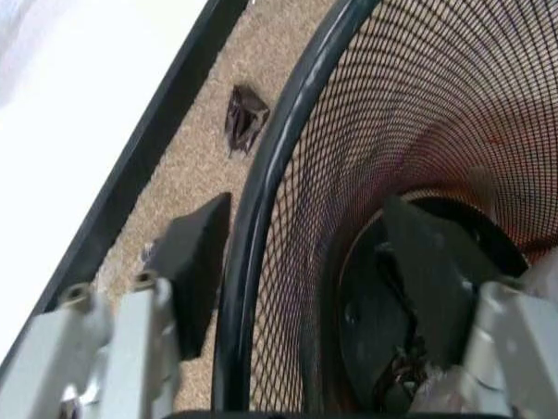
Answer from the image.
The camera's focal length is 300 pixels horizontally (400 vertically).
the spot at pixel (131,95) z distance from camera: 301mm
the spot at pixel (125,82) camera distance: 288mm
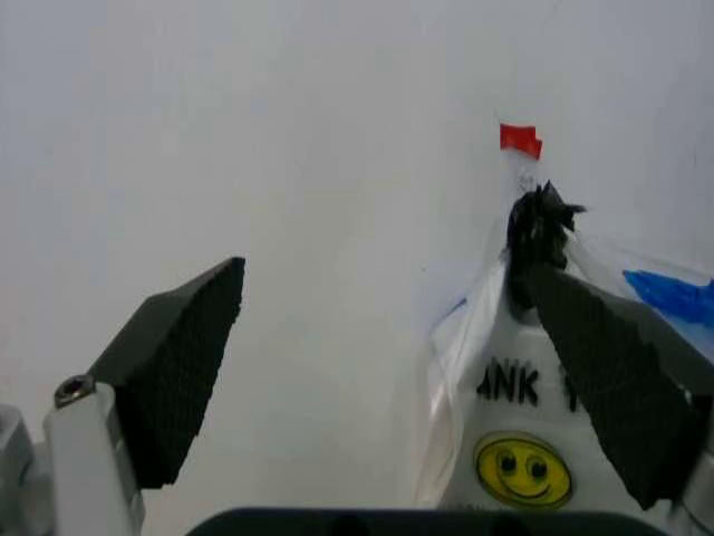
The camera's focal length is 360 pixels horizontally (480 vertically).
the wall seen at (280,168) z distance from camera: 450mm
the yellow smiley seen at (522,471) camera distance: 460mm
